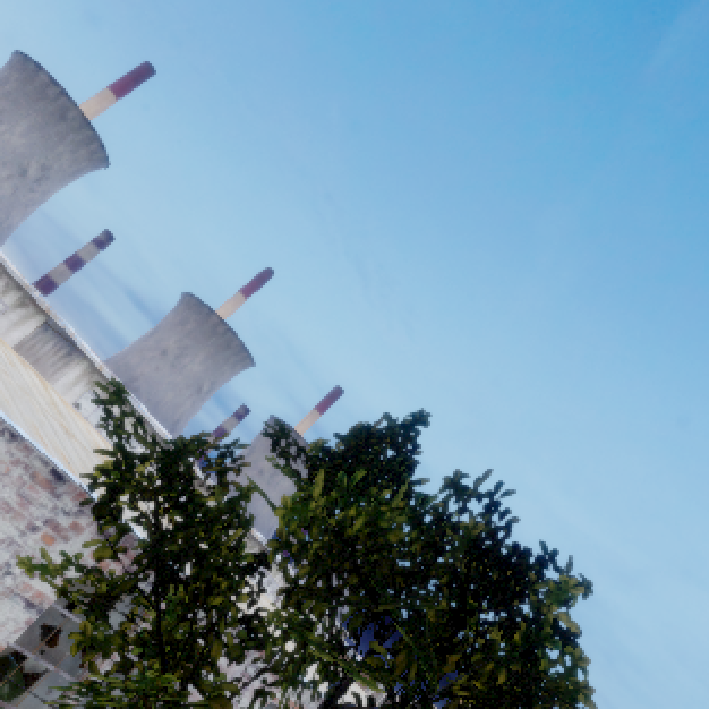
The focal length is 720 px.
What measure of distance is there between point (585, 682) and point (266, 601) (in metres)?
17.0

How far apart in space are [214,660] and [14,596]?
5.37 metres

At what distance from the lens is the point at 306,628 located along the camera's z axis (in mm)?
7287

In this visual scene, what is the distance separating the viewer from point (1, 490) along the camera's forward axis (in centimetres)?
1022

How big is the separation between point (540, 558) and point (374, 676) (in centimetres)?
400

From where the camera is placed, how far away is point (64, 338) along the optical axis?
119ft

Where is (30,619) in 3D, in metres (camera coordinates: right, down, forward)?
(-4.82, 4.00, 11.18)

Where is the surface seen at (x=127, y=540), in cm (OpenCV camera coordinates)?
(-359, 300, 1186)

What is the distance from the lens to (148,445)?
22.6ft

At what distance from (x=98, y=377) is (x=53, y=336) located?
3.77 metres

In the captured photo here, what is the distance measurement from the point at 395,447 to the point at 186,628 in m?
3.48

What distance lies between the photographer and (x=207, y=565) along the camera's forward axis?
769 centimetres

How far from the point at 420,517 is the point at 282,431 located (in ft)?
6.00

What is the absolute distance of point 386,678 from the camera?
6.47 metres

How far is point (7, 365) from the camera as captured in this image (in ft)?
43.9

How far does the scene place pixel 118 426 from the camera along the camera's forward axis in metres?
7.60

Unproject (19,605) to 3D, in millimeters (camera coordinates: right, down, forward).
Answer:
(-4892, 3718, 10981)

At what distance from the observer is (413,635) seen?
6683mm
